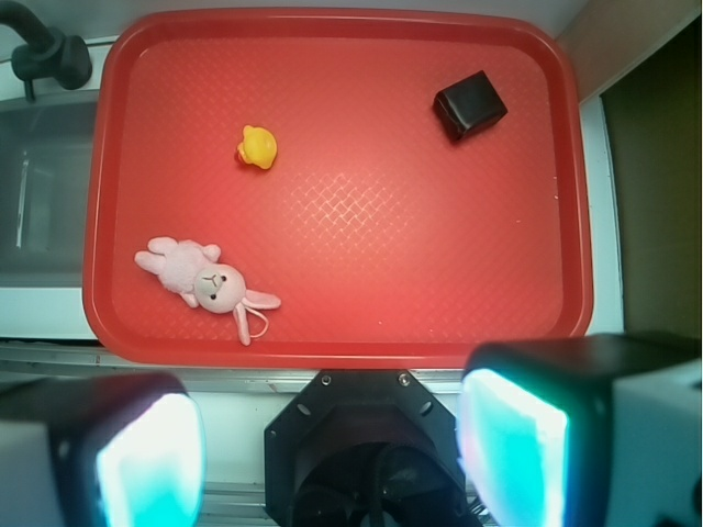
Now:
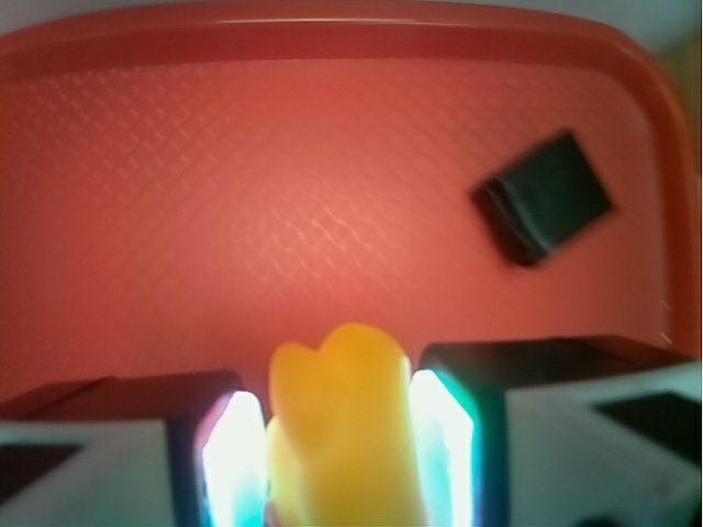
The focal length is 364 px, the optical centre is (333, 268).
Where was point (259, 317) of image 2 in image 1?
[318, 162]
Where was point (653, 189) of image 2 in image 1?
[545, 110]
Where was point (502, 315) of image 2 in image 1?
[448, 170]
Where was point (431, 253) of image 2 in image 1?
[409, 135]
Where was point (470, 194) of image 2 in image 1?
[431, 107]
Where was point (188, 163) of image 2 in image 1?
[286, 87]
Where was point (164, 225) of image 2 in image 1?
[273, 116]
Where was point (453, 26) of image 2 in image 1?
[423, 22]
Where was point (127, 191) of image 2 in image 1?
[255, 99]
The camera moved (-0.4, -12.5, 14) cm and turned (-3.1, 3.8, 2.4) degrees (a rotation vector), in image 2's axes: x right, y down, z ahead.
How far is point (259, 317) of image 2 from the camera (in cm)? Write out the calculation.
In image 1: (318, 162)
Lens distortion: small
Without the rotation = (318, 162) rotated by (3.1, -3.8, -2.4) degrees = (288, 141)
Parallax in y = 141 − 317 = -176 px
Pixels from centre = 141 − 268 = -127 px
Depth = (focal length × move down − pixels from centre × move ahead) ÷ parallax = (364 × (-12.5) − (-127) × 14) ÷ (-176) = (-4550 − (-1778)) ÷ (-176) = -2772 ÷ (-176) = 15.8 cm
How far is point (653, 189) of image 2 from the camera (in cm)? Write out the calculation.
In image 1: (545, 110)
Lens distortion: too large to triangulate
Depth ≈ 17.5 cm
